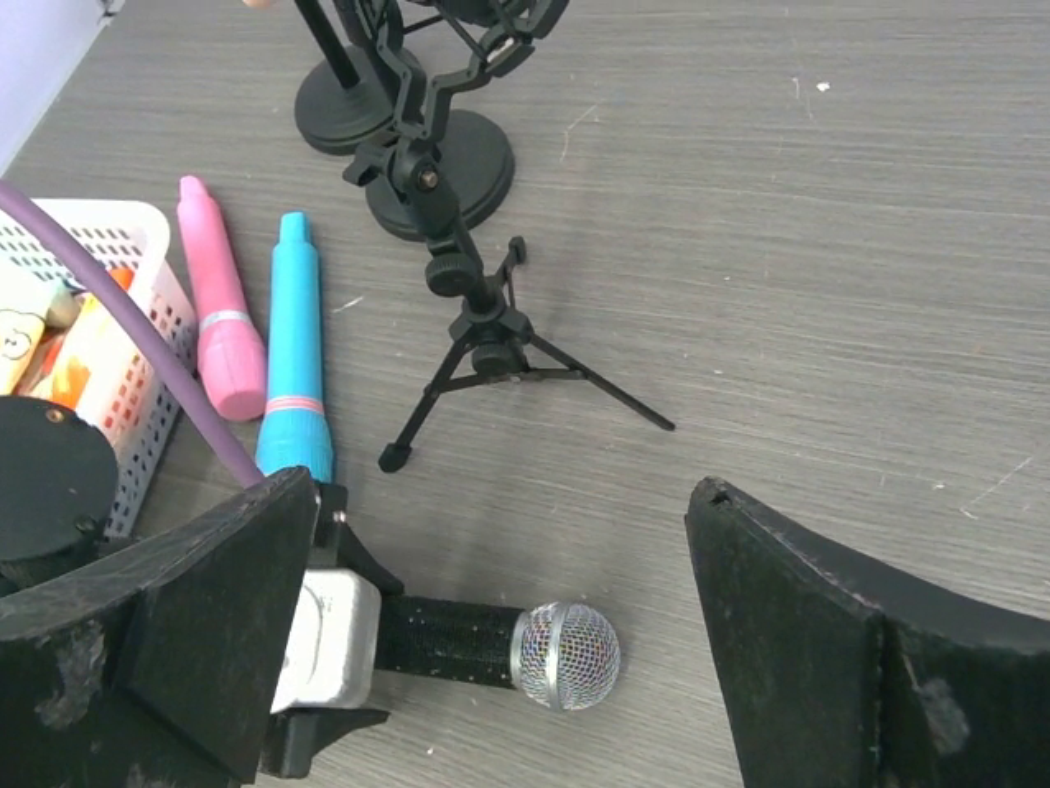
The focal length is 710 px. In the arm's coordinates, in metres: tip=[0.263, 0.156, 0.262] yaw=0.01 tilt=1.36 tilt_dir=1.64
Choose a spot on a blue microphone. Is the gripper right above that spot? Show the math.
Blue microphone: at (297, 354)
Where the gripper would land: (629, 654)
Gap right in the picture ≈ -0.192 m
Gap up in the picture ≈ 0.184 m
Picture right, in the arm's axes = (cos(yaw), sin(yaw)) = (cos(0.01), sin(0.01)) = (1.000, 0.010)
Picture up, in the arm's axes = (-sin(yaw), cos(yaw)) = (-0.010, 1.000)
Move = gap right × picture right + gap up × picture up = -0.192 × (1.000, 0.010) + 0.184 × (-0.010, 1.000) = (-0.194, 0.182) m
Target = tip + move = (0.263, 0.156) + (-0.194, 0.182) = (0.069, 0.338) m
Distance to move = √((-0.194)² + 0.182²) = 0.266 m
Lined up (within 0.02 m)? 0.266 ≥ 0.02, so no
